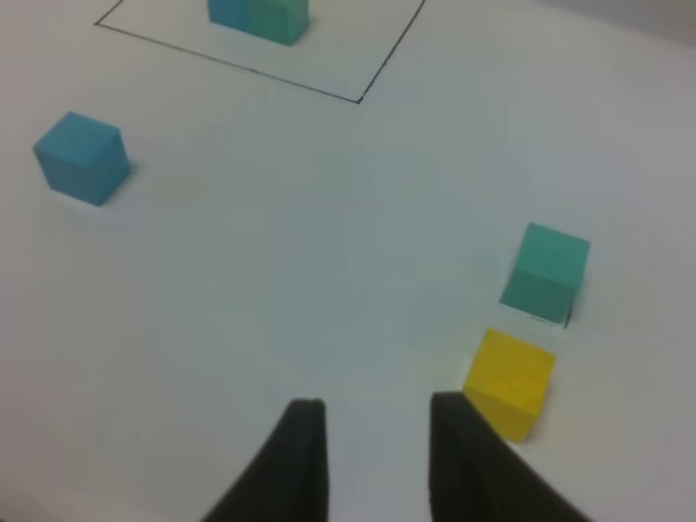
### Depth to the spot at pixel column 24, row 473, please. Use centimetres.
34.7 centimetres

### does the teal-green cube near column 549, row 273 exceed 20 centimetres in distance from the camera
yes

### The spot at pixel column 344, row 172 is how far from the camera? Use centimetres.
50.0 centimetres

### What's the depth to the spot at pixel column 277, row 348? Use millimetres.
403 millimetres

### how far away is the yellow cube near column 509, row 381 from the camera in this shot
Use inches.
14.2 inches

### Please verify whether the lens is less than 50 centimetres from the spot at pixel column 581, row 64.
no

